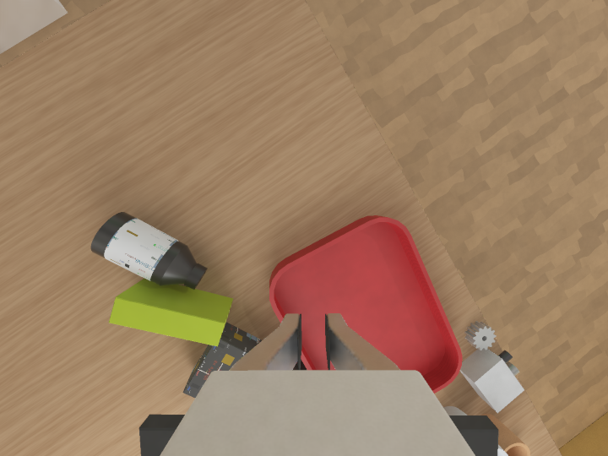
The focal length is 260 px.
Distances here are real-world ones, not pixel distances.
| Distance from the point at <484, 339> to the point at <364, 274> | 223 millimetres |
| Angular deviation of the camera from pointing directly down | 10° |
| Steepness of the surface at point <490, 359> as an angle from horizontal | 90° |
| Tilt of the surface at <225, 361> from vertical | 90° |
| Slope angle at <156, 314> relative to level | 0° |
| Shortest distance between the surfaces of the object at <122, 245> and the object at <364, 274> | 81 millimetres |
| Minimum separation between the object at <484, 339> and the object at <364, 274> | 32 millimetres |
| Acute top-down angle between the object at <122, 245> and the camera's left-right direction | 32° |
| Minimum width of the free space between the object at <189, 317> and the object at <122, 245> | 7 millimetres |
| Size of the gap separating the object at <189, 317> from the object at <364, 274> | 50 millimetres |
